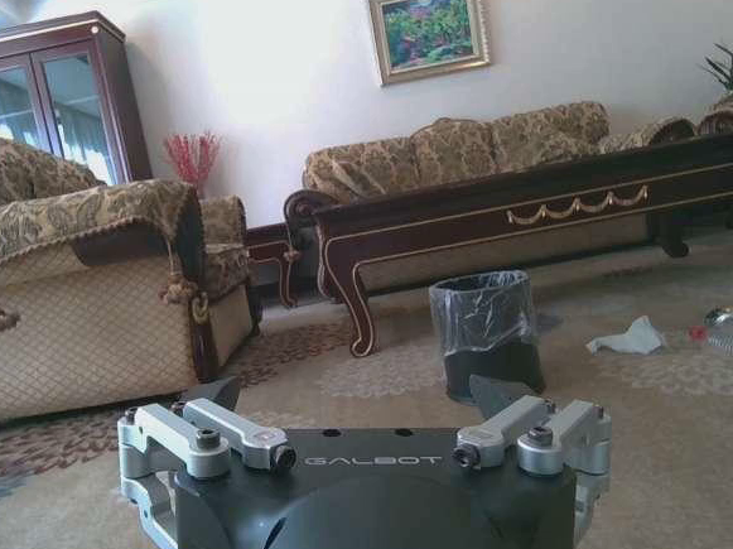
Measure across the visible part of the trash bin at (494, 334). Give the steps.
Real size ≈ 20.2 cm
Endpoints: (440, 344), (535, 328)
Size in pixels = sqrt((535 - 440)^2 + (344 - 328)^2) = 96 px
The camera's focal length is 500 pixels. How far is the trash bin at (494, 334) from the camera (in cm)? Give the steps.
Distance = focal length * real size / size in pixels = 500 * 20.2 / 96 = 105.2 cm
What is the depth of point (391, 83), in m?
3.604
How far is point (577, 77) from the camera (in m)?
3.561
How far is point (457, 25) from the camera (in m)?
3.541
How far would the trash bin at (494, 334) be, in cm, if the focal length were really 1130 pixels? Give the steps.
Distance = focal length * real size / size in pixels = 1130 * 20.2 / 96 = 237.8 cm
